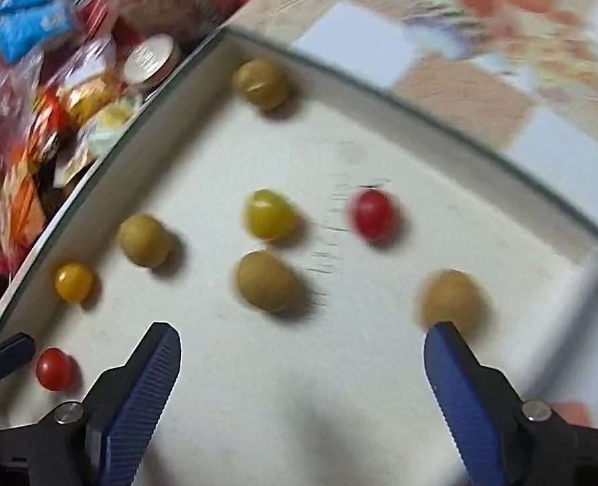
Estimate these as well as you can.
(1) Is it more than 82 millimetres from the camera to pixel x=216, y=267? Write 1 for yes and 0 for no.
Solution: 1
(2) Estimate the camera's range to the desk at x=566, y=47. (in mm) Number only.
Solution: 170
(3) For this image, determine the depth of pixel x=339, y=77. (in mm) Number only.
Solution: 168
